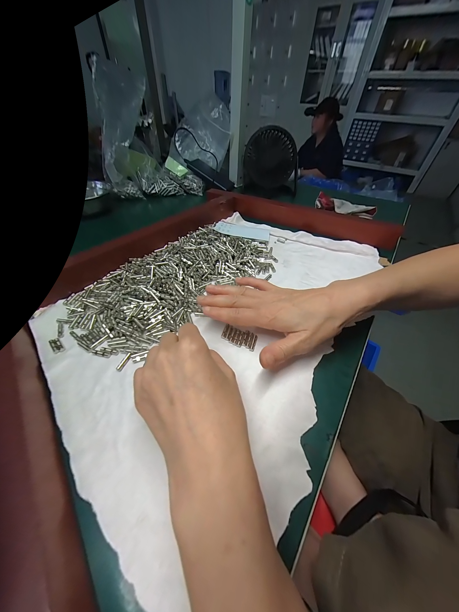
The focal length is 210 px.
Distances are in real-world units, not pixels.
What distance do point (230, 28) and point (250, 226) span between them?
0.386 m

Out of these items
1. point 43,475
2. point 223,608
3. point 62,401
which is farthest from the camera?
point 62,401

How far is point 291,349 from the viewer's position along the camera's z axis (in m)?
0.189

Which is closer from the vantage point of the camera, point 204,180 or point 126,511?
point 126,511

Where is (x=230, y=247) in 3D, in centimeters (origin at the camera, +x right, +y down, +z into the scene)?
(0.1, -9.8, 34.7)

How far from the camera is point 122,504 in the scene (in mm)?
143

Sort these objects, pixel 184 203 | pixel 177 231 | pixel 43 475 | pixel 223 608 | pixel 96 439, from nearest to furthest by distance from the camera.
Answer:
pixel 223 608, pixel 43 475, pixel 96 439, pixel 177 231, pixel 184 203

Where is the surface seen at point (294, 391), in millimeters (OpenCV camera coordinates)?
(61, 81, 195)

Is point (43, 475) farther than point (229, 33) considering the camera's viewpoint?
No

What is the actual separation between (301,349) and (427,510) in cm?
28.8

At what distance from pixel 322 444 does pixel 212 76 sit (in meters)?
0.779

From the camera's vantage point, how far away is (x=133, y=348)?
0.743 feet

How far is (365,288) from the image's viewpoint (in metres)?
0.208

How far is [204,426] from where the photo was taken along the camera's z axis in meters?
0.120

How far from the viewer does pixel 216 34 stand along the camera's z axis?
0.435 metres

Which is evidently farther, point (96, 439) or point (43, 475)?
point (96, 439)

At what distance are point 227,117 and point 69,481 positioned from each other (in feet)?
2.561

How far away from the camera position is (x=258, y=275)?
0.320 meters

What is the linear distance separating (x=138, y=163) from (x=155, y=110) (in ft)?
0.815

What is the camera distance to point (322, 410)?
0.185 meters

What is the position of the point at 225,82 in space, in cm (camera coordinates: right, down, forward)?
(-1.1, -54.6, 50.5)

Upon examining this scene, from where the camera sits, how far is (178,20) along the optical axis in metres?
0.461

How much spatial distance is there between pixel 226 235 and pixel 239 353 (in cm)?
23.9
